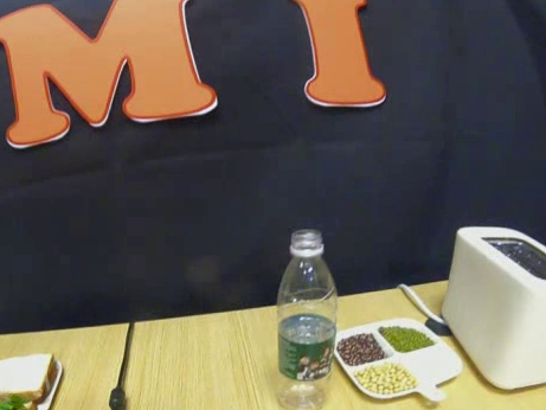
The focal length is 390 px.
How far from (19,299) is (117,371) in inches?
12.78

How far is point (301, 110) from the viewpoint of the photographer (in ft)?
2.124

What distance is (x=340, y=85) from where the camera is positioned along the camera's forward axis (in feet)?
2.148

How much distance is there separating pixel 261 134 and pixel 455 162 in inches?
16.42

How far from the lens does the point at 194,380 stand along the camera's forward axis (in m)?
0.418

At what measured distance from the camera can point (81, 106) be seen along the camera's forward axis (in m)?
0.544

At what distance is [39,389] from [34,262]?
1.056 ft

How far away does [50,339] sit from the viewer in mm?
508

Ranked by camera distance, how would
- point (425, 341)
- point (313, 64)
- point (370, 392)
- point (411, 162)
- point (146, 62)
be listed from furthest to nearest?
1. point (411, 162)
2. point (313, 64)
3. point (146, 62)
4. point (425, 341)
5. point (370, 392)

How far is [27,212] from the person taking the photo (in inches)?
22.00

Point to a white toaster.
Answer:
(514, 307)

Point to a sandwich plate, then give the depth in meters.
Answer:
[17, 380], 0.346 meters

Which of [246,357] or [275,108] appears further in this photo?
[275,108]

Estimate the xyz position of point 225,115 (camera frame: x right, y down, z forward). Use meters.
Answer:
(-0.070, -0.171, 0.618)

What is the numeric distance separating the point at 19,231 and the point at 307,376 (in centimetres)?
55.3

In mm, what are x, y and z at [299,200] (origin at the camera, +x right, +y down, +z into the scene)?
(47, -10, 680)

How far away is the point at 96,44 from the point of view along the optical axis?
52.6cm

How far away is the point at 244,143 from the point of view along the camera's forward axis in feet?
2.088

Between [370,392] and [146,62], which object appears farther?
[146,62]

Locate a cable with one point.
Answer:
[117, 404]

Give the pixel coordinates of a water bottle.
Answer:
(307,337)
